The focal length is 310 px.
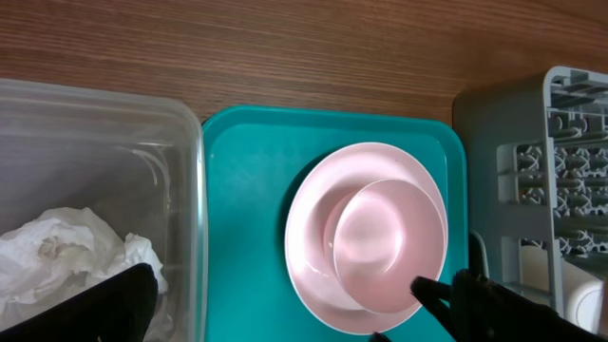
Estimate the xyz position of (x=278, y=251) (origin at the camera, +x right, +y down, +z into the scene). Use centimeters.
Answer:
(-2.4, 7.4, 28.9)

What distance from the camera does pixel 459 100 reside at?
0.372m

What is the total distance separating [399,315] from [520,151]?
0.208 meters

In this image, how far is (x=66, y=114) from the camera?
0.235 m

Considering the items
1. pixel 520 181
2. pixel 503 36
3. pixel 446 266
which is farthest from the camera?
pixel 503 36

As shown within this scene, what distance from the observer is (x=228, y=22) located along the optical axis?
0.937 ft

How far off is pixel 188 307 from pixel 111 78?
196 mm

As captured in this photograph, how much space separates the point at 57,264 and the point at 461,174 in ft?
1.236

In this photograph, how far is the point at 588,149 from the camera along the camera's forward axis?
1.450 feet

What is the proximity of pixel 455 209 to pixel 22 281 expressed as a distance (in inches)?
15.27

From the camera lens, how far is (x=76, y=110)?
23.8 centimetres

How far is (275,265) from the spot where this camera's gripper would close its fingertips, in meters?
0.201

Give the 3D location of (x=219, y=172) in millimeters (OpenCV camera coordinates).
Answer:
(-75, 0, 273)

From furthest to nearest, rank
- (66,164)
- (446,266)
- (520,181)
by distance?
(446,266) > (520,181) > (66,164)

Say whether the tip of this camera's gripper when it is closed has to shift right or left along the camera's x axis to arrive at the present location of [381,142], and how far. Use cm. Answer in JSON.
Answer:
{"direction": "right", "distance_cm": 8.4}

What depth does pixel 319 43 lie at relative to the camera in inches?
12.51

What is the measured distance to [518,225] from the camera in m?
0.308

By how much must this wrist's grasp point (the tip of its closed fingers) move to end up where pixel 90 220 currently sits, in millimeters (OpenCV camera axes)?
(-138, -2, 103)

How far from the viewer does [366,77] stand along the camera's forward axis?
1.103 ft

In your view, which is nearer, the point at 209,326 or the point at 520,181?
the point at 209,326

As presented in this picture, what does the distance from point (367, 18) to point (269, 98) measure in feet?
0.488

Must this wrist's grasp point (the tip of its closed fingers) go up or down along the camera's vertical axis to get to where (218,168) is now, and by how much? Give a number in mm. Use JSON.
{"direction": "up", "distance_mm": 37}

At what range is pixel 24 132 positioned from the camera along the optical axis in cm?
22.5

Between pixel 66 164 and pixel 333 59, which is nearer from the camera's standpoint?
pixel 66 164

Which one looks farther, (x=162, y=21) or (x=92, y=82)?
(x=162, y=21)

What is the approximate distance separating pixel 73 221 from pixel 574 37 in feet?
2.202

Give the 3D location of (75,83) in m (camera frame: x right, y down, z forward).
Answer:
(-0.181, -0.070, 0.241)
